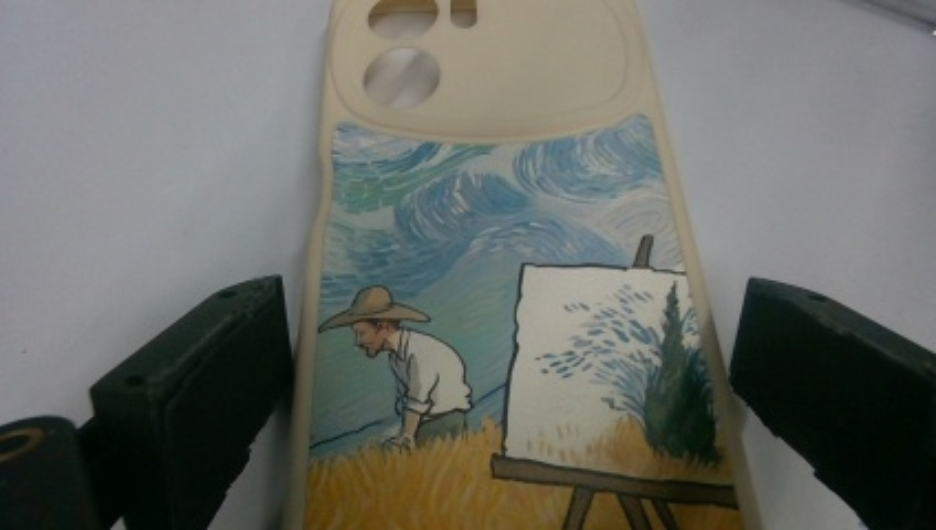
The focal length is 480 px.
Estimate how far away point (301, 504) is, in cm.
8.0
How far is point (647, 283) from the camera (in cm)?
9.8
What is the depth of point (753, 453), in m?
0.10
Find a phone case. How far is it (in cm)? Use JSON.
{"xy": [515, 403], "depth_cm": 8.7}
